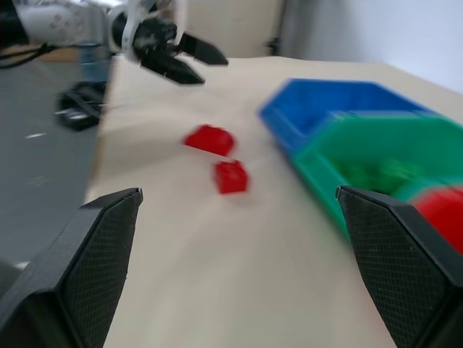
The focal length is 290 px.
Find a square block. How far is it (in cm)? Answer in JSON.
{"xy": [231, 176], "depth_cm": 28.7}
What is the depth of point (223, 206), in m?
0.273
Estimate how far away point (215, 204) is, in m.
0.274
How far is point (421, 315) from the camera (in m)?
0.061
